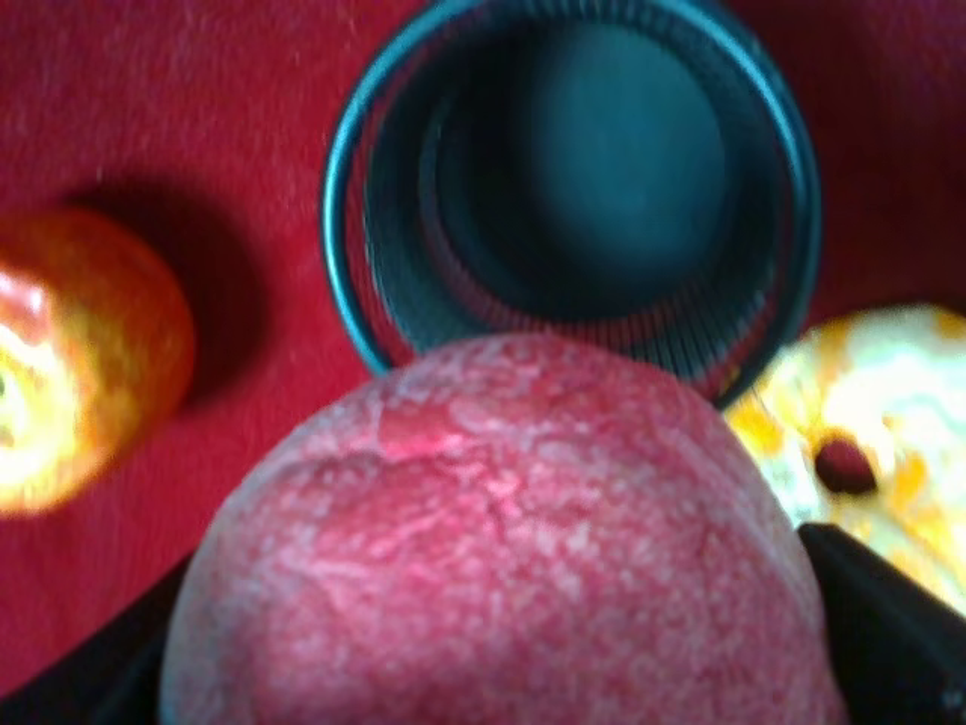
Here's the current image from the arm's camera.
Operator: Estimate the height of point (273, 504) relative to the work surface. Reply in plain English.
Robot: Its height is 19.3 centimetres.
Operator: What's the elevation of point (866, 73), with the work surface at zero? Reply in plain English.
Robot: Its height is 0.0 centimetres.
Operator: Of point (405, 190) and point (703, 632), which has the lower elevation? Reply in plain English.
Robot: Point (405, 190) is lower.
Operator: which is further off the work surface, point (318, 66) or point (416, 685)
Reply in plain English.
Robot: Point (416, 685) is higher.
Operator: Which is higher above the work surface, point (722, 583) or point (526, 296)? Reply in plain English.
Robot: Point (722, 583) is higher.
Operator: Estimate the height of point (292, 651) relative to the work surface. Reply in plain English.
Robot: It's 20.3 centimetres up.
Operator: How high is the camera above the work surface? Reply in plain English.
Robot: The camera is at 26.5 centimetres.
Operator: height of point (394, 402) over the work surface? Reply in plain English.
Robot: Its height is 18.3 centimetres.
